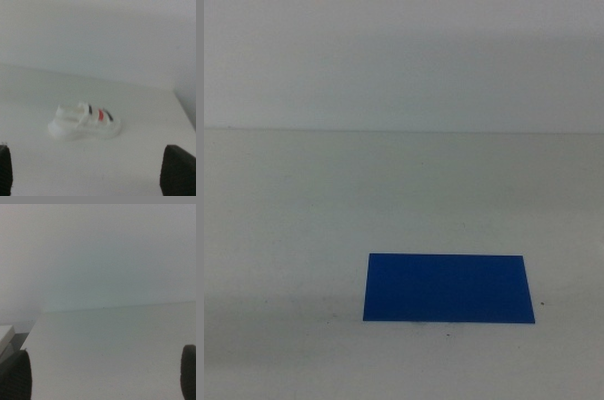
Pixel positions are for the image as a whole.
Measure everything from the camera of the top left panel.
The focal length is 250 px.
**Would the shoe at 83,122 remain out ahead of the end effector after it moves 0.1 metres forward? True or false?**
True.

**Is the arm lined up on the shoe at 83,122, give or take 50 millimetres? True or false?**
False.

